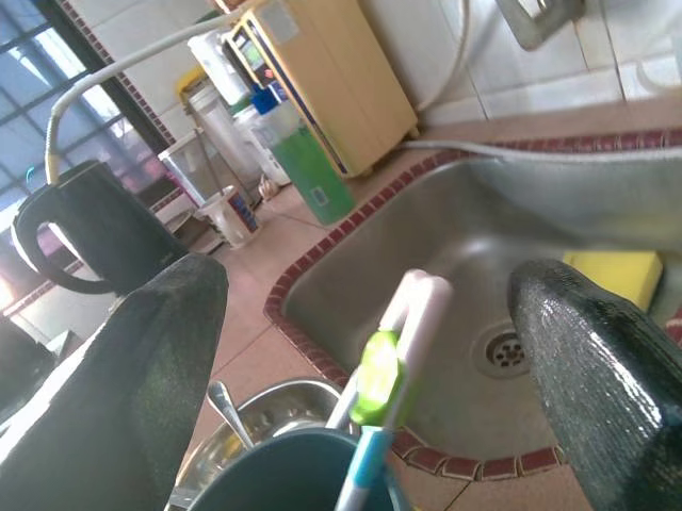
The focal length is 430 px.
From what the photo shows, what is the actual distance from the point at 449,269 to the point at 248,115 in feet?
1.725

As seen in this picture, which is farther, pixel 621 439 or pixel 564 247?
pixel 564 247

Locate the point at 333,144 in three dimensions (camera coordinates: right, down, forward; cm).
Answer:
(-1.0, -15.1, 61.9)

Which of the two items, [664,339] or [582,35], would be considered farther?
[582,35]

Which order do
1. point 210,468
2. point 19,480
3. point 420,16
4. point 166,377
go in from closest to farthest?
point 19,480
point 166,377
point 210,468
point 420,16

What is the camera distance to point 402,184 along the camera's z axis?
60.8 centimetres

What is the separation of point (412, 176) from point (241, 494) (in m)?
0.515

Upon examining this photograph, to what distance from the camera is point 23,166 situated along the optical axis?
1084 millimetres

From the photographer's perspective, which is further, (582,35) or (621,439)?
(582,35)

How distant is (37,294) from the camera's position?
102.8 centimetres

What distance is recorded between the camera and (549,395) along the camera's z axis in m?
0.081

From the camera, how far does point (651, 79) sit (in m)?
0.405

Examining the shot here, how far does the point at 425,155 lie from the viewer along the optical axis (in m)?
0.624

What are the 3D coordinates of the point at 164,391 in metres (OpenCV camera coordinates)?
(-0.028, 0.023, 0.069)

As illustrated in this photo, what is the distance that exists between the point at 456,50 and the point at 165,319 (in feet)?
1.907

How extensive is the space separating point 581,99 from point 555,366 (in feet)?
1.621

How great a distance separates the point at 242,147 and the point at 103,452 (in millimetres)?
981

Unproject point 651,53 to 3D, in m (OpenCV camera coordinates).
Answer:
(0.286, -0.178, 0.391)

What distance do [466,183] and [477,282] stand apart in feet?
0.454

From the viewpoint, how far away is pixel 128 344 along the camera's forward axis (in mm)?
64

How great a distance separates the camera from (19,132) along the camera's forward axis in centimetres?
106.1

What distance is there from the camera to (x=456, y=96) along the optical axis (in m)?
0.622

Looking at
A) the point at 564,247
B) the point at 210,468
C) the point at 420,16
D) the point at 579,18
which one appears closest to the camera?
the point at 210,468
